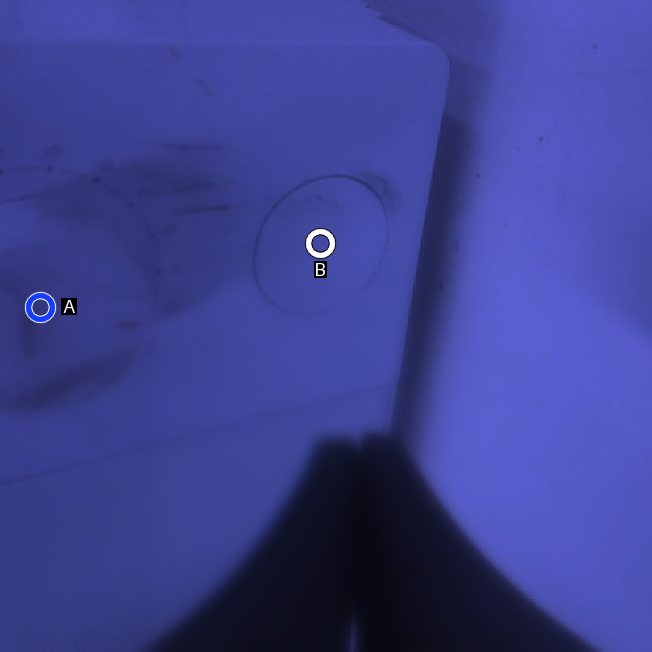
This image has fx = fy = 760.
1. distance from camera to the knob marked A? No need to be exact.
5 inches
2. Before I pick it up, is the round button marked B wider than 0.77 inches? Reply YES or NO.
YES
